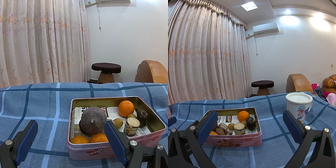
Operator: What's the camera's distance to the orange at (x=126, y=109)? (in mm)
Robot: 249
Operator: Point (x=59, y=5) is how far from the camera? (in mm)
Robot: 1319
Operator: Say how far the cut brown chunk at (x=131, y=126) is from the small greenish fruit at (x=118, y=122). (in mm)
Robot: 36
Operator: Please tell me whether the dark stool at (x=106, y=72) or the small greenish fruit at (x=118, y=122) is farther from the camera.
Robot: dark stool
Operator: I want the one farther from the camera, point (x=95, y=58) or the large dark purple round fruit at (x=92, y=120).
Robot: point (x=95, y=58)
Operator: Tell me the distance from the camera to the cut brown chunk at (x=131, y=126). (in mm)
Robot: 187
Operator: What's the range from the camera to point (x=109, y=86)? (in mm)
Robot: 337
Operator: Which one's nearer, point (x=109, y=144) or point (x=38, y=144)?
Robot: point (x=109, y=144)
